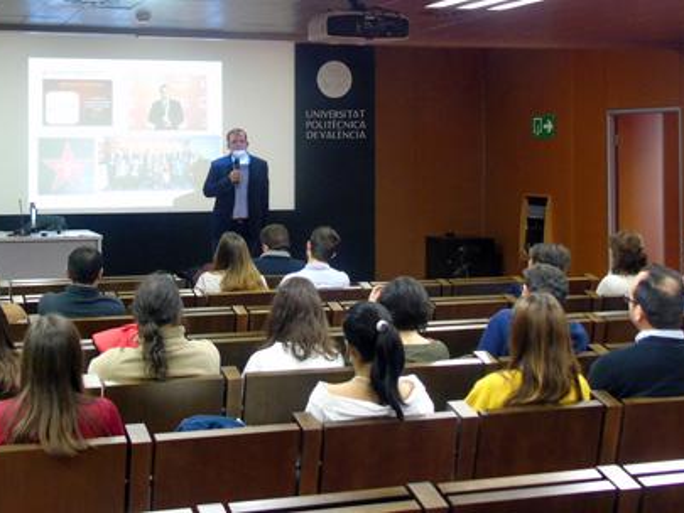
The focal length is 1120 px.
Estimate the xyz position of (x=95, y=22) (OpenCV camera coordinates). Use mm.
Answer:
(-2103, -1995, 9454)

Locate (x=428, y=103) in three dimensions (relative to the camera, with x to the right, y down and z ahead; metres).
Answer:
(1.03, -1.83, 13.44)

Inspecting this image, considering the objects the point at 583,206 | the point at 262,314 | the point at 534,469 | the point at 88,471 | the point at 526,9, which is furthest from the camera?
the point at 583,206

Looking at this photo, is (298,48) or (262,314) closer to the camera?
(262,314)

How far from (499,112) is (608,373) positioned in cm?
1010

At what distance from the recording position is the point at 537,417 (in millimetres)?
3203

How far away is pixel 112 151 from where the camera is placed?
11283mm

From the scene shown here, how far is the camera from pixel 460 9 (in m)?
8.46

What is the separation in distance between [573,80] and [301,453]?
9847mm

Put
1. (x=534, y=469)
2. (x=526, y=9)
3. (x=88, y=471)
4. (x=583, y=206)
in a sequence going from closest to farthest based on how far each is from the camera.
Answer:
(x=88, y=471) → (x=534, y=469) → (x=526, y=9) → (x=583, y=206)

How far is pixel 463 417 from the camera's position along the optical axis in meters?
3.11

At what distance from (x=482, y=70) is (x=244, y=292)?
8285 mm

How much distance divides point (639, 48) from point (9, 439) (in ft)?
29.9

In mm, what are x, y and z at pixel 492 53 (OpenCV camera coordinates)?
(1804, -2446, 13513)

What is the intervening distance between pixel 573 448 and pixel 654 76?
8.50 meters

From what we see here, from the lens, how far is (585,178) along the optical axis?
11.9m

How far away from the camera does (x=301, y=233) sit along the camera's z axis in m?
12.6

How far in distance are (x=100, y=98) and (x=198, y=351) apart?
774 centimetres

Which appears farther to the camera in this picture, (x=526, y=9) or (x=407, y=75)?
(x=407, y=75)

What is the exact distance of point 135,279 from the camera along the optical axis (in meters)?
7.69

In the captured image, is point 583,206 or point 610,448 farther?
point 583,206

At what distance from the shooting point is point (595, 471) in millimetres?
2533

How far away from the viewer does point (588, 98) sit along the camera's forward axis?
1190 cm
